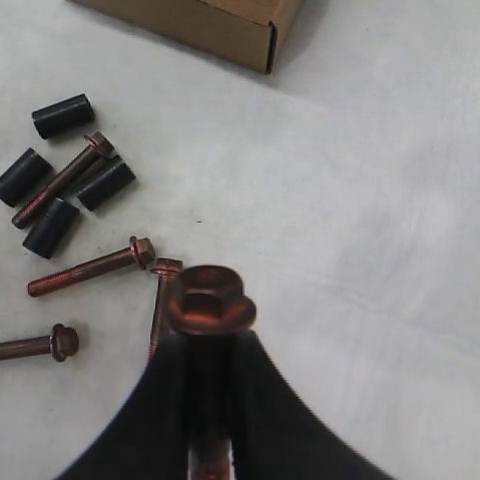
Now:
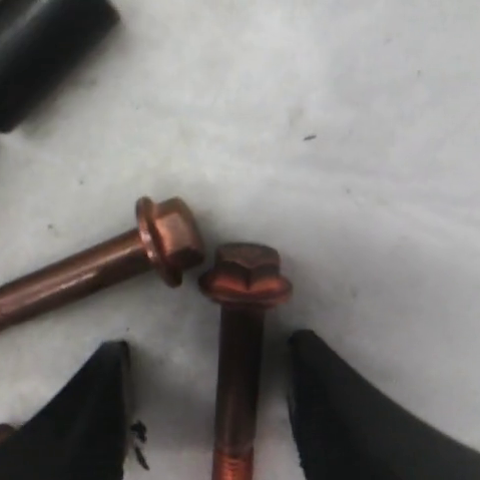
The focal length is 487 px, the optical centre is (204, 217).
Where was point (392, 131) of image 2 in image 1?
[233, 223]
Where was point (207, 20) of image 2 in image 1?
[166, 180]
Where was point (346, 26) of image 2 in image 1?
[216, 185]
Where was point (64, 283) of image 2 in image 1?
[100, 267]
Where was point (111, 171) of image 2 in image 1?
[125, 229]
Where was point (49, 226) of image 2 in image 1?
[98, 248]
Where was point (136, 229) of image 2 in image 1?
[129, 247]
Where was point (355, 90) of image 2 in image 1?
[219, 207]
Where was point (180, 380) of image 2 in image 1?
[140, 318]
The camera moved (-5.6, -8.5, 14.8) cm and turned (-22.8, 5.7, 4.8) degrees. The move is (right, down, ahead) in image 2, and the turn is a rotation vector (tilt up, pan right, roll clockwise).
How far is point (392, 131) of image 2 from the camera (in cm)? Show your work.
Match in image 1: (233, 223)
Lens distortion: small
With the camera's turn undone = (233, 223) rotated by (22.8, -5.7, -4.8) degrees = (176, 19)
Disparity in x = 176 - 392 = -216 px
Pixels from centre = 176 - 204 = -28 px
Depth = (focal length * move right - pixels from centre * move ahead) / disparity = (487 * (-5.6) - (-28) * 14.8) / (-216) = (-2727.2 - (-414.4)) / (-216) = -2312.8 / (-216) = 10.7 cm
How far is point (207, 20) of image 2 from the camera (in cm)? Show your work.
Match in image 1: (166, 180)
Lens distortion: small
With the camera's turn undone = (166, 180) rotated by (22.8, -5.7, -4.8) degrees = (96, -29)
Disparity in x = 96 - 207 = -111 px
Pixels from centre = 96 - 204 = -108 px
Depth = (focal length * move right - pixels from centre * move ahead) / disparity = (487 * (-5.6) - (-108) * 14.8) / (-111) = (-2727.2 - (-1598.4)) / (-111) = -1128.8 / (-111) = 10.2 cm
